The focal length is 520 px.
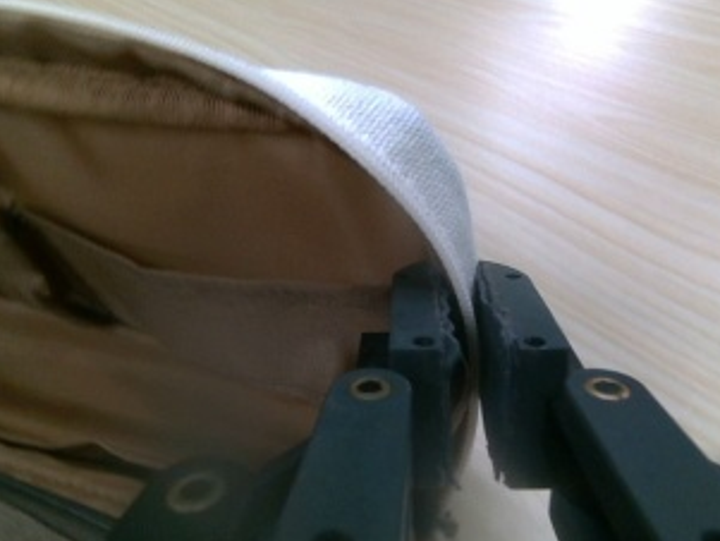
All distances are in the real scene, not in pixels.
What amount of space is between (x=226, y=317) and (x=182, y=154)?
0.151 ft

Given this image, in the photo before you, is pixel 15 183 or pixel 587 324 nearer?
pixel 15 183

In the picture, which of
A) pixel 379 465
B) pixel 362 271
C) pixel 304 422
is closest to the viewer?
pixel 379 465

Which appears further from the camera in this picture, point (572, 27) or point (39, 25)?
point (572, 27)

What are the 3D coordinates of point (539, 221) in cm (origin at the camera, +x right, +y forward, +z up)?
(7.1, 20.1, 2.0)

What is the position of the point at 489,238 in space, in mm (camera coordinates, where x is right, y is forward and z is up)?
(50, 199, 13)

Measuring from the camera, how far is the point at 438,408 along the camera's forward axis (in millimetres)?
76

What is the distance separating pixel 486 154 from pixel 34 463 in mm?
197

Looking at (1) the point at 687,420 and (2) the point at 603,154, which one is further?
(2) the point at 603,154

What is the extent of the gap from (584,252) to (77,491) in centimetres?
17.6

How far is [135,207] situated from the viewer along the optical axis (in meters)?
0.103

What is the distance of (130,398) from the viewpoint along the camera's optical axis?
0.161m

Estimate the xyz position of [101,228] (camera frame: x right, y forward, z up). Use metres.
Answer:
(-0.054, 0.115, 0.009)

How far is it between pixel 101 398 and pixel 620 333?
16.5cm

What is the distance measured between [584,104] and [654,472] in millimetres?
233

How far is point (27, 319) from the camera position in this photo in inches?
7.26

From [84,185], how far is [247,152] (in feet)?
0.126

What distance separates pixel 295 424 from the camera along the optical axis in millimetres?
142

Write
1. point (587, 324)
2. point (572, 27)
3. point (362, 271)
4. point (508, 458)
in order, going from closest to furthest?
point (508, 458)
point (362, 271)
point (587, 324)
point (572, 27)

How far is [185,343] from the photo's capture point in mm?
149

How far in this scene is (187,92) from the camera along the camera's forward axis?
83 mm

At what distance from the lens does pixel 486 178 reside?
0.220 m

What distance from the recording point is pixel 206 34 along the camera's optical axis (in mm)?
334
